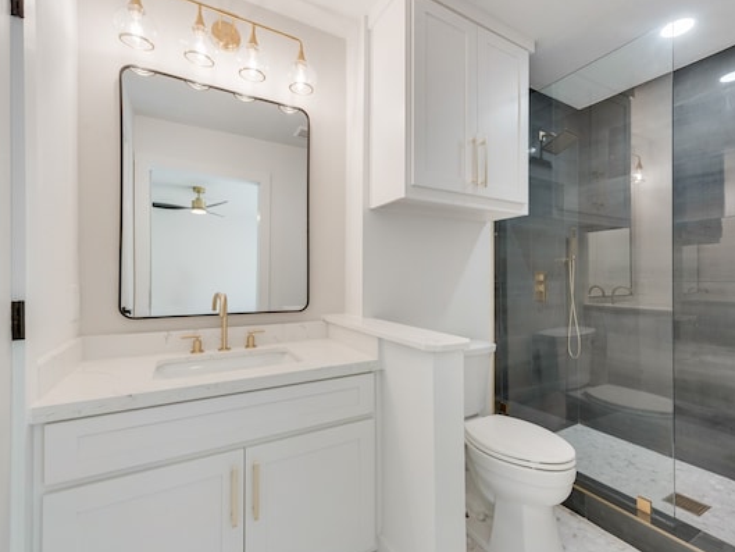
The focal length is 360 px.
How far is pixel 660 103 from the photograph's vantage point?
6.43ft

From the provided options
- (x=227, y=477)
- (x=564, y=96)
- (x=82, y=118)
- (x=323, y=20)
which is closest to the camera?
(x=227, y=477)

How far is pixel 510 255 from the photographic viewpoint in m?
2.26

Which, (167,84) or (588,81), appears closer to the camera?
(167,84)

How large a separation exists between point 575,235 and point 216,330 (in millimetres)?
2113

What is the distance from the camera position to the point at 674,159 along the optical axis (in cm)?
197

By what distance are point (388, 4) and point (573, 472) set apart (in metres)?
2.04

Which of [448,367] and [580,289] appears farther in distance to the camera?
[580,289]

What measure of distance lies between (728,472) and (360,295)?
2.17 meters

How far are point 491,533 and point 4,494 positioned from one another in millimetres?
1643

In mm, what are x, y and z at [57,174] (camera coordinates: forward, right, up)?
(1174, -960, 315)

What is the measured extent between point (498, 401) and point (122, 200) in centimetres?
226

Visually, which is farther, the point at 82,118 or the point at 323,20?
the point at 323,20

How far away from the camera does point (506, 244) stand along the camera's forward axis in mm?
2248

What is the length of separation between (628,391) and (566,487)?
1.08 m

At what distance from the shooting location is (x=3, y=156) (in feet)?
2.91

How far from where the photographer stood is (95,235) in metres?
1.43

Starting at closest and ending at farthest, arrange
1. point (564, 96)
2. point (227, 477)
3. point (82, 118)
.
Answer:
point (227, 477) < point (82, 118) < point (564, 96)

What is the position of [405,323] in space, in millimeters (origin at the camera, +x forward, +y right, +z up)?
(1789, 198, -240)

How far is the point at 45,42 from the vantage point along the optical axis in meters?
1.09

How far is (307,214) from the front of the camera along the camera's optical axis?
1790 millimetres

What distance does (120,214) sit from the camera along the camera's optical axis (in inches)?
57.7

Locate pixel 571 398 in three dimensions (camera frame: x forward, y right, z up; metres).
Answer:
(2.22, 1.33, -0.79)
